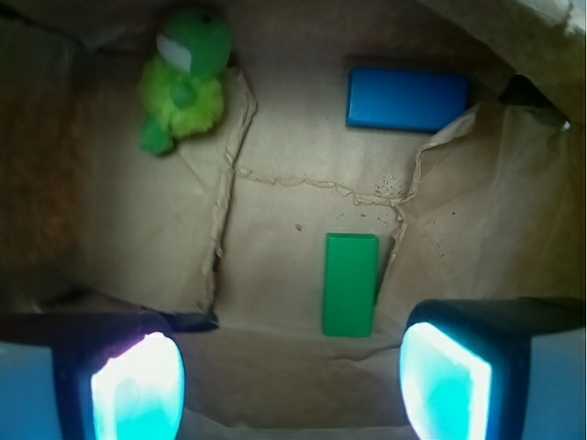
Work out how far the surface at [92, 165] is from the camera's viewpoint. Roughly 18.6 centimetres.
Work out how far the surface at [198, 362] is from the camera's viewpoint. Roughly 19.0 centimetres.
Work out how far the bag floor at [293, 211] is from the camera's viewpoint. Roughly 17.9 centimetres.
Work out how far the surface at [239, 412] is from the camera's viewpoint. Roughly 19.0 centimetres.
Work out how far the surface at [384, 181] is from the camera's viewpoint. Roughly 17.1 centimetres.
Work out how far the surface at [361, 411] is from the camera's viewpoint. Roughly 18.1 centimetres.
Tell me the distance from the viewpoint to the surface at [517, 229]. Roughly 15.8 centimetres.
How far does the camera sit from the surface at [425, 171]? Roughly 16.2 centimetres.
